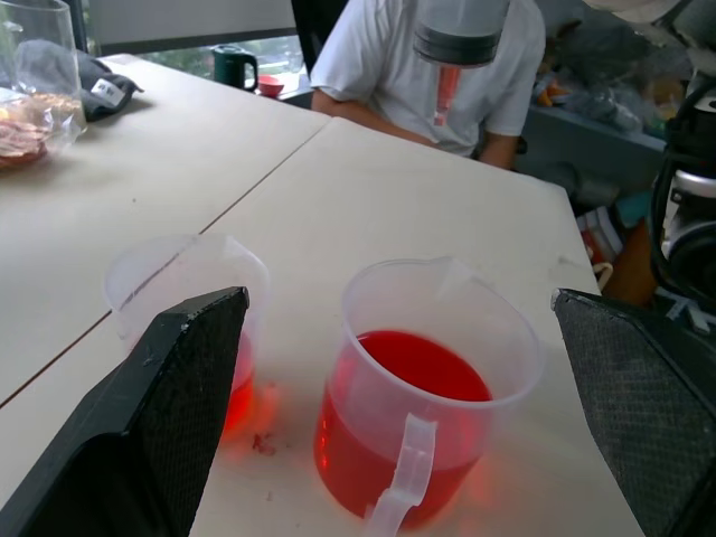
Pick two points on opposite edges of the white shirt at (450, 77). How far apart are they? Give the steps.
Physical size: about 49.7 cm
Edge pixels: (311, 77), (534, 77)
Apparent size = 534 - 311 = 223 px
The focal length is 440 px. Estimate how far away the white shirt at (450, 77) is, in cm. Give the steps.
Distance = focal length * physical size / apparent size = 440 * 49.7 / 223 = 98.1 cm
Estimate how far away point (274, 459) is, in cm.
22.8
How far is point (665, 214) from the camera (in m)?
0.278
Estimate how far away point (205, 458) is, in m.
0.076
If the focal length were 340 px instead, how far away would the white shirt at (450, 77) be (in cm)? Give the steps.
Distance = focal length * physical size / apparent size = 340 * 49.7 / 223 = 75.8 cm
